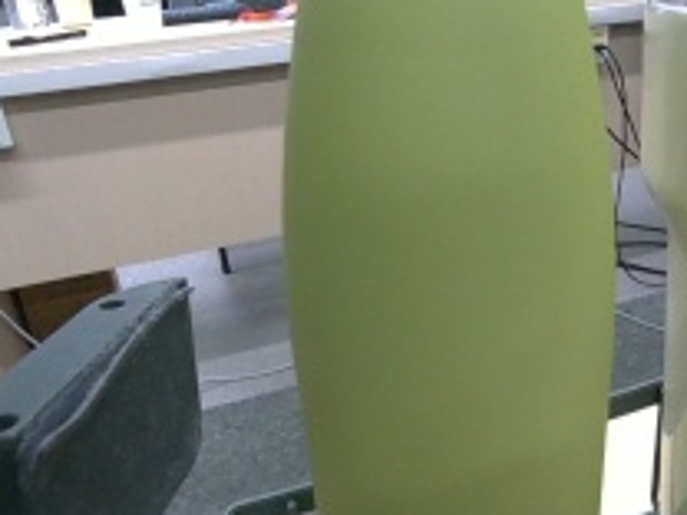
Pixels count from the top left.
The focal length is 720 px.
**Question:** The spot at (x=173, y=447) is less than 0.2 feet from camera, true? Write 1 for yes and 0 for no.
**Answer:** 0

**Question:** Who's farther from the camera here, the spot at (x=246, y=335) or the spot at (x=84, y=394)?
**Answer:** The spot at (x=246, y=335) lies farther out.

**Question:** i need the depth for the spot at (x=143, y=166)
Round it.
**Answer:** Somewhere near 5 feet.

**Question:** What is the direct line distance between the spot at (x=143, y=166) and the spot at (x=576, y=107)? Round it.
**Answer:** approx 4 feet

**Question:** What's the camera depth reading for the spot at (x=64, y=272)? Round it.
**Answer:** The camera is 5 feet from the spot at (x=64, y=272).

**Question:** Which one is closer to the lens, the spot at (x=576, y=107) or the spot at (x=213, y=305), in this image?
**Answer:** the spot at (x=576, y=107)

